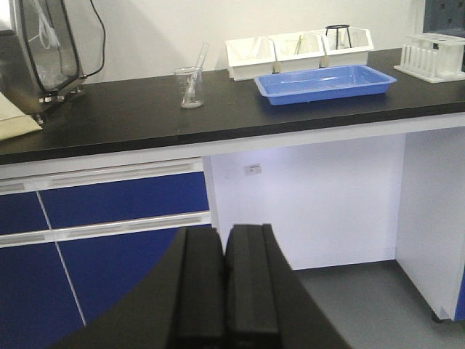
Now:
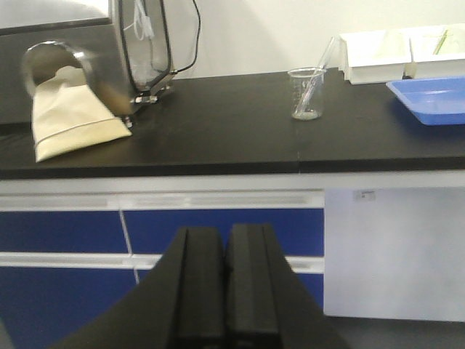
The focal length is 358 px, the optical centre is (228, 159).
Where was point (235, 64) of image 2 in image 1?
[141, 68]
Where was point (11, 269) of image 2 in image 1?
out of view
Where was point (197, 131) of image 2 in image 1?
[102, 122]
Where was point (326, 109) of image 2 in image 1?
[208, 99]
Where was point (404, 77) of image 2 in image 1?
[273, 73]
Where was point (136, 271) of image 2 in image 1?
[57, 244]
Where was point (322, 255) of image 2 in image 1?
[207, 209]
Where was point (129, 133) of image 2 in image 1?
[40, 127]
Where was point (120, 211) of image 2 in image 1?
[37, 192]
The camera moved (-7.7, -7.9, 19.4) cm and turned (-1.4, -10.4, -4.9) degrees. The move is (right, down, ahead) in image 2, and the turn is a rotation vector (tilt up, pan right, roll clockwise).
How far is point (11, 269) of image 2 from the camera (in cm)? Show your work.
Match in image 1: out of view, so can't triangulate
Depth ≈ 81.5 cm
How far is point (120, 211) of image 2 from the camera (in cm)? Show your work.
Match in image 1: (37, 192)
Lens distortion: small
Corrected for the turn = (37, 192) rotated by (1.4, 10.4, 4.9) degrees = (112, 169)
Parallax in y = 169 - 211 = -42 px
Pixels from centre = 169 - 159 = 10 px
Depth = (focal length * move down - pixels from centre * move ahead) / parallax = (358 * (-7.9) - 10 * 19.4) / (-42) = (-2828.2 - 194) / (-42) = -3022.2 / (-42) = 72.0 cm
